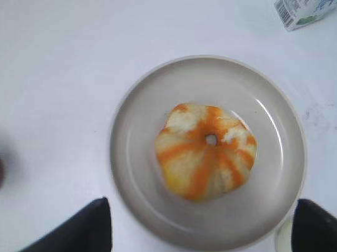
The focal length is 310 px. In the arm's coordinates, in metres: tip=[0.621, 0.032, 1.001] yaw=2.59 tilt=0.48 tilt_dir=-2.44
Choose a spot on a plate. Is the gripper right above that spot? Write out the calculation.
Plate: at (282, 181)
Where the gripper would land: (166, 190)
Offset right in the picture ≈ 0.128 m
Offset up in the picture ≈ 0.011 m
Picture right, in the arm's axes = (cos(yaw), sin(yaw)) = (cos(2.59), sin(2.59)) = (-0.852, 0.524)
Picture up, in the arm's axes = (-sin(yaw), cos(yaw)) = (-0.524, -0.852)
Move = offset right * picture right + offset up * picture up = 0.128 * (-0.852, 0.524) + 0.011 * (-0.524, -0.852) = (-0.115, 0.058) m
New position = tip + move = (0.621, 0.032) + (-0.115, 0.058) = (0.506, 0.090) m
Length of the move = sqrt((-0.115)^2 + 0.058^2) = 0.129 m
Lined up (within 0.02 m)? 0.129 >= 0.02, so no
